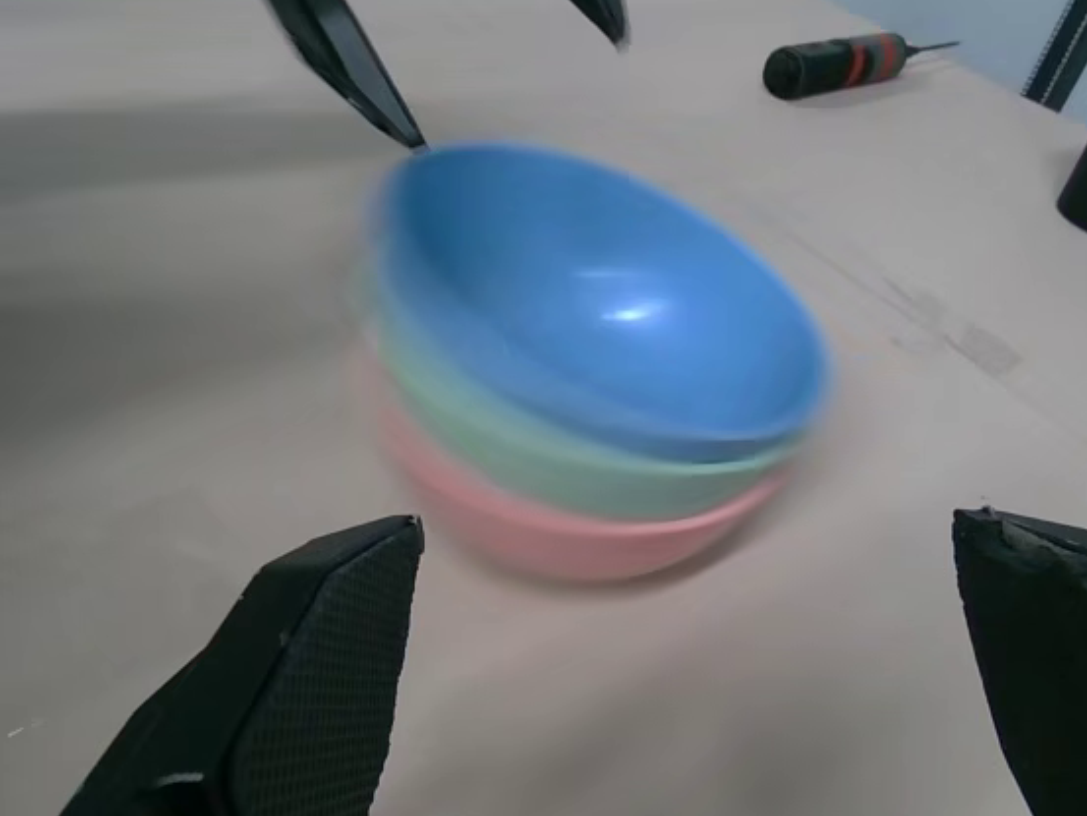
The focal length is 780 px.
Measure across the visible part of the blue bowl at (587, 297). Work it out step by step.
True size ≈ 13.9 cm
Edges: (384, 196), (815, 411)
Apparent size = √((815 − 384)² + (411 − 196)²) = 482 px
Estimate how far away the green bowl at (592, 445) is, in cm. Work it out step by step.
True size ≈ 9.8 cm
Edges: (390, 375), (735, 495)
Apparent size = √((735 − 390)² + (495 − 375)²) = 365 px
Depth = focal length × true size ÷ apparent size = 780 × 9.8 ÷ 365 = 20.9 cm
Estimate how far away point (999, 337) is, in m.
0.396
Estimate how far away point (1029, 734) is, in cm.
8.0
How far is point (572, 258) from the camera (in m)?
0.289
